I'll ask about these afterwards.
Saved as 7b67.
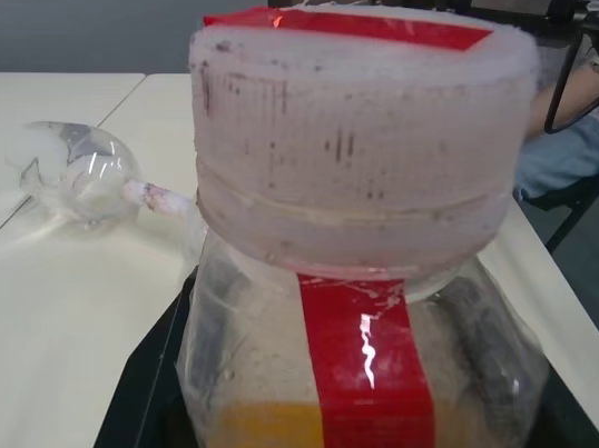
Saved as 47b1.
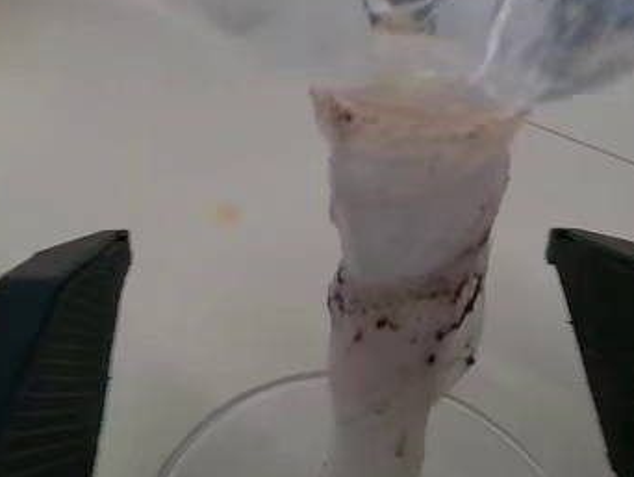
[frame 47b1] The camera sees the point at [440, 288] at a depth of 8.3 cm.
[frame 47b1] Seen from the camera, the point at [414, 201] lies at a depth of 7.4 cm.
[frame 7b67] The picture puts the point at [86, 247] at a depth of 30.3 cm.
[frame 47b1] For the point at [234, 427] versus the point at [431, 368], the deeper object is the point at [234, 427].
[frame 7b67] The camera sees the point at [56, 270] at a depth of 28.5 cm.
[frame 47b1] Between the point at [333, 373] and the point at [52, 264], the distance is 3.9 cm.
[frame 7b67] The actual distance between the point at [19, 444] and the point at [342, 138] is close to 21.6 cm.
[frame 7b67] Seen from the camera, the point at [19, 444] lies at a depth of 19.2 cm.
